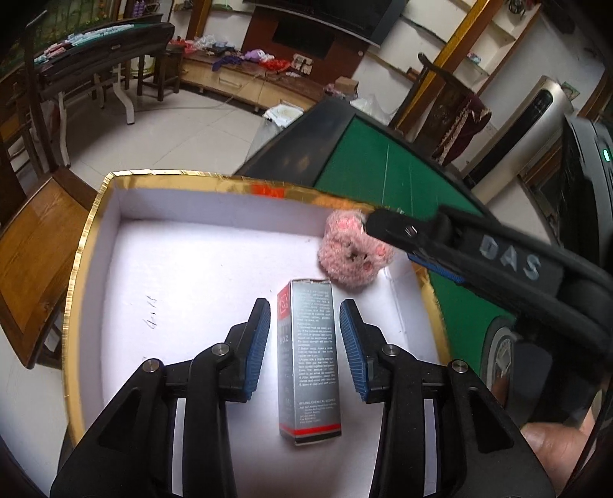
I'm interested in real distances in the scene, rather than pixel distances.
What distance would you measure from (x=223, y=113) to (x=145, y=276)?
1.88m

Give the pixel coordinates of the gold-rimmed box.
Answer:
[86,245]

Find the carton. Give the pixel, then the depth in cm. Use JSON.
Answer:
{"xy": [308, 356], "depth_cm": 10.5}

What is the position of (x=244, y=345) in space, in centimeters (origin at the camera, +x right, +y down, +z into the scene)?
(-2.2, 3.6, 8.3)

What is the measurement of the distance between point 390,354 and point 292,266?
4.23 inches

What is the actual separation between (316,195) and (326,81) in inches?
82.79

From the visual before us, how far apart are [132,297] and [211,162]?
132.9cm

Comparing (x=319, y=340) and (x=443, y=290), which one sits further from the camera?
(x=443, y=290)

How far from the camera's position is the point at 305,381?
0.10 m

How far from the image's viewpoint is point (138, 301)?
4.46 inches

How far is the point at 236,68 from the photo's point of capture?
1426 millimetres

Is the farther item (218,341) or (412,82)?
(412,82)

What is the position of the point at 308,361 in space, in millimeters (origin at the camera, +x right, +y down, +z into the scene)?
(3, 53, 104)

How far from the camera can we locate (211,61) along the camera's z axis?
138.6cm

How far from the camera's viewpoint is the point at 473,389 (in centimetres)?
5.2

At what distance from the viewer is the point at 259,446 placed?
91mm

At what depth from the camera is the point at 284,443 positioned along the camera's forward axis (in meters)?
0.10

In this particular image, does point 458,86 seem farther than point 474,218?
Yes

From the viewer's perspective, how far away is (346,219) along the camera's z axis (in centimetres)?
16.9
